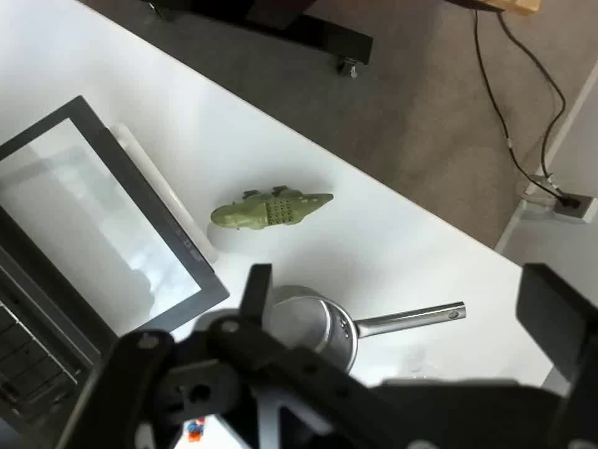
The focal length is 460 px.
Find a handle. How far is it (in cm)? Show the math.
Position in the image: (448, 312)
Endpoints: (357, 329), (465, 309)
Apparent span = √((465 - 357)² + (329 - 309)²) = 110 px
Actual span ≈ 15.2 cm
Depth = focal length · actual span / apparent span = 460 · 15.2 / 110 = 63.6 cm
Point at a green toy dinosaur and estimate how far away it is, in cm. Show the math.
Position in the image: (279, 207)
Endpoints: (211, 216), (332, 198)
Apparent span = √((332 - 211)² + (216 - 198)²) = 122 px
Actual span ≈ 16.0 cm
Depth = focal length · actual span / apparent span = 460 · 16.0 / 122 = 60.3 cm
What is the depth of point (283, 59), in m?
1.277
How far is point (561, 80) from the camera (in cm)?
154.2
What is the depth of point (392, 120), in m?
1.401
